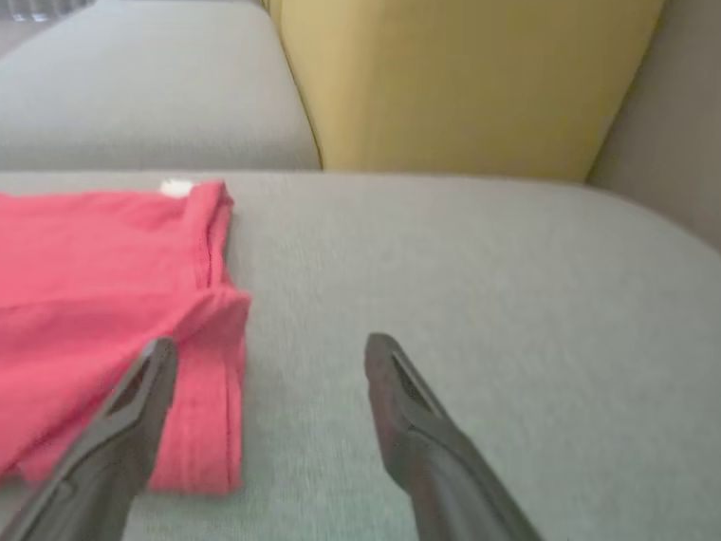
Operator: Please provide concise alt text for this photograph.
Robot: A folded red cloth lies on a grey upholstered seat, with a yellow cushion behind it and two dark gripper fingers in the foreground.
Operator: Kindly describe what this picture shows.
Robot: The picture shows two dark gripper fingers over a grey upholstered seat, with a folded red cloth on the left and a yellow cushion or backrest in the background.
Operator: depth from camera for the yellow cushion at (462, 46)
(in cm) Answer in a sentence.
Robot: The yellow cushion at (462, 46) is at a depth of 50.0 cm.
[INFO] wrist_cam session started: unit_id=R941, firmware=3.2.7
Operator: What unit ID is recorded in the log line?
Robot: The unit ID is R941.
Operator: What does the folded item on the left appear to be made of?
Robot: It appears to be made of soft fabric.
